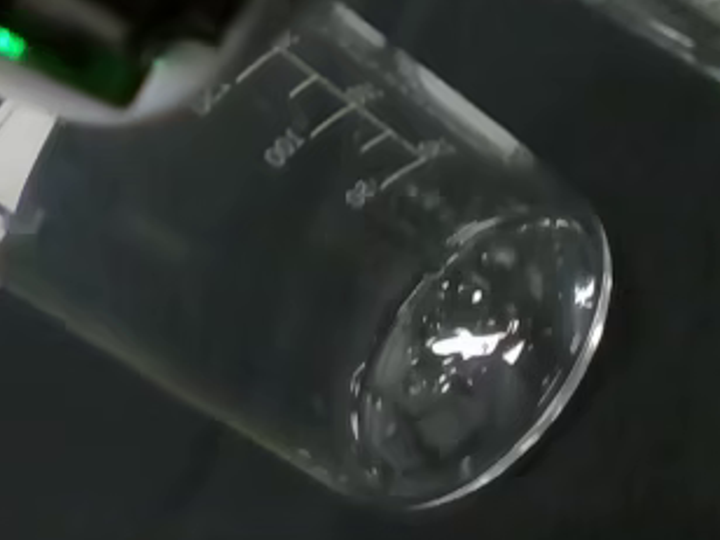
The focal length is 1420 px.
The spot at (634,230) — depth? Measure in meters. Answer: Somewhere near 0.23 m.
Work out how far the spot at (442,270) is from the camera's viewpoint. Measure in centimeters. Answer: About 25 cm from the camera.
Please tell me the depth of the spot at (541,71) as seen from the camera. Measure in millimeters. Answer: That's 275 mm.
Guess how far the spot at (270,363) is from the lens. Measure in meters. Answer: 0.23 m, roughly.
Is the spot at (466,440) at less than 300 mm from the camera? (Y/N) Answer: Y.
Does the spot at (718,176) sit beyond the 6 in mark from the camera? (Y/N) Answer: Y.
